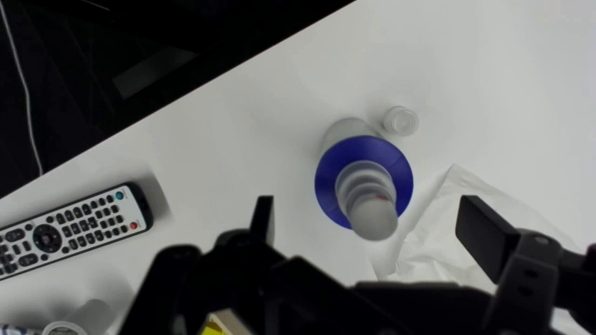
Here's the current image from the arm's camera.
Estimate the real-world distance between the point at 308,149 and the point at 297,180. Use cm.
3.1
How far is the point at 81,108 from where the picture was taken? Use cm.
113.2
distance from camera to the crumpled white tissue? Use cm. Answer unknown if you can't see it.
31.5
